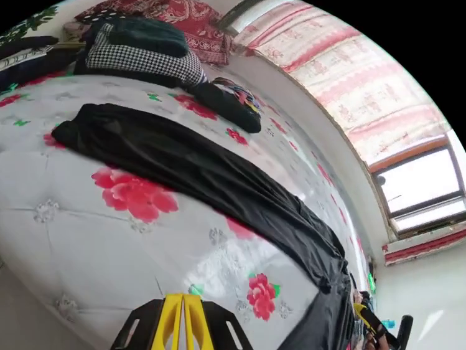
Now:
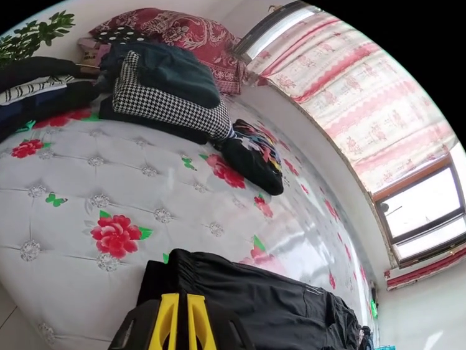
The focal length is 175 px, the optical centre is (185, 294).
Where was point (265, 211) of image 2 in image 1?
[239, 140]
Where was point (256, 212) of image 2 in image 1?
[229, 140]
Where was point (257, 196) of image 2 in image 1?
[230, 128]
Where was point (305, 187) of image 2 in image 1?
[293, 144]
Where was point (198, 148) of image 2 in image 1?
[168, 90]
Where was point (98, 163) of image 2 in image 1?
[65, 99]
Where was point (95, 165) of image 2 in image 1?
[62, 100]
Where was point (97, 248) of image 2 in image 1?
[45, 146]
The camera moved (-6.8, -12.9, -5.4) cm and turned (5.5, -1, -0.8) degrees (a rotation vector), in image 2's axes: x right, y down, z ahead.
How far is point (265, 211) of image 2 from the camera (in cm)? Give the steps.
Match in image 1: (239, 140)
Lens distortion: too large to triangulate
Estimated depth: about 42.1 cm
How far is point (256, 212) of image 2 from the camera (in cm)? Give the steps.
Match in image 1: (229, 140)
Lens distortion: too large to triangulate
Estimated depth: about 39.9 cm
